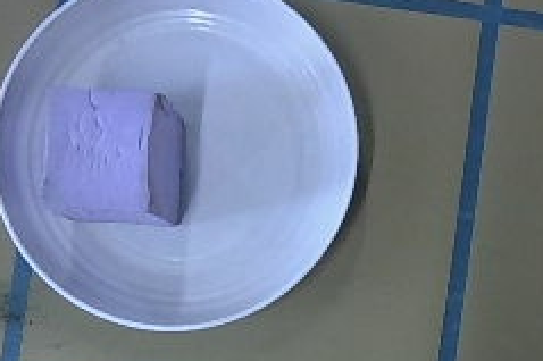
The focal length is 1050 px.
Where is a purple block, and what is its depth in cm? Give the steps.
Pixel: (114, 141)
Edges: (45, 152), (181, 159)
Span in the image = √((181 - 45)² + (159 - 152)²) = 136 px
Real span ≈ 7.2 cm
Depth = focal length × real span / span in the image = 1050 × 7.2 / 136 = 55.6 cm
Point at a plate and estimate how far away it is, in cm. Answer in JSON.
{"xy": [237, 60], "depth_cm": 59.5}
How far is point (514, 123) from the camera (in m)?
0.600
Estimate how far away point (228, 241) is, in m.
0.589
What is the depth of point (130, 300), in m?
0.577
